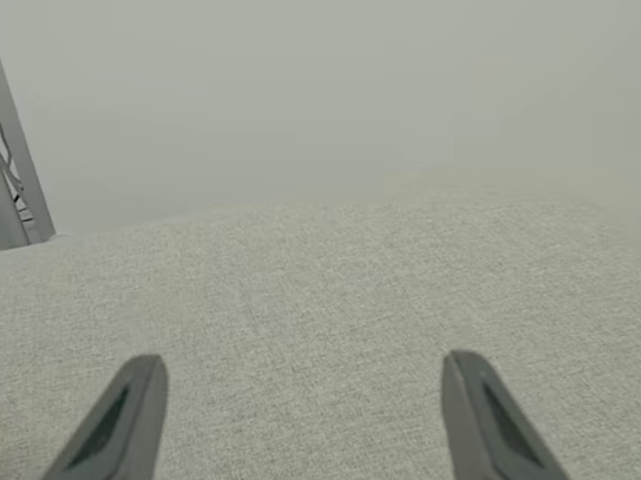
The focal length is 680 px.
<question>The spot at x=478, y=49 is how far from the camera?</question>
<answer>About 0.766m.</answer>
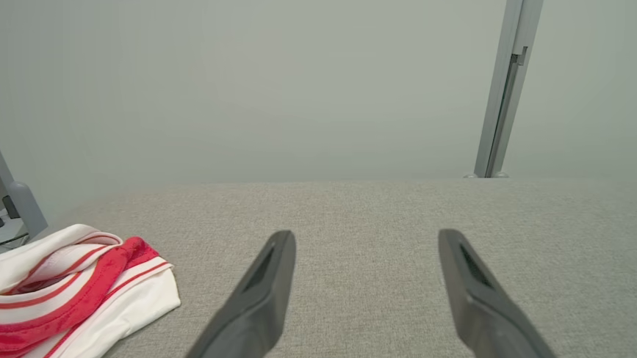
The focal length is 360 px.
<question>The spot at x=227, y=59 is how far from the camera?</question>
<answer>About 0.695m.</answer>
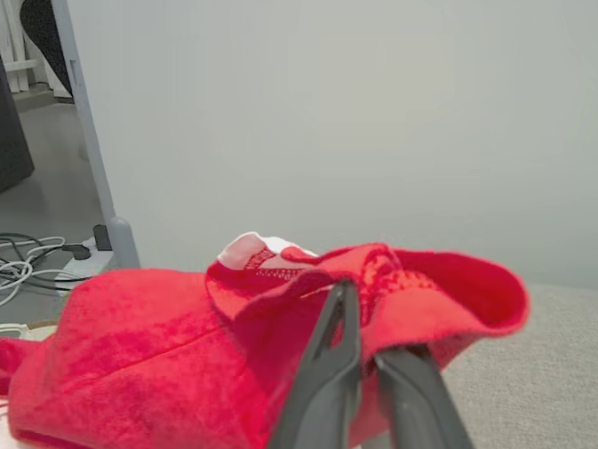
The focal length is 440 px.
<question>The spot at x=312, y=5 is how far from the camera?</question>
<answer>About 0.607m.</answer>
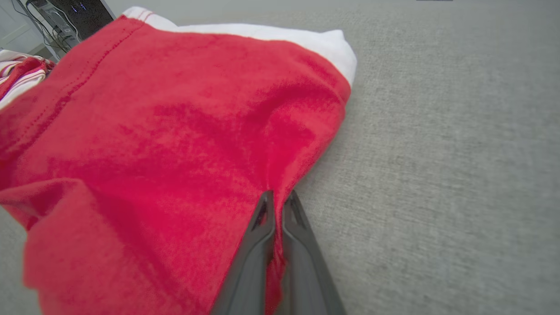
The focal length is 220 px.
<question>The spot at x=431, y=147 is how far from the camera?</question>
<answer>About 0.104m.</answer>
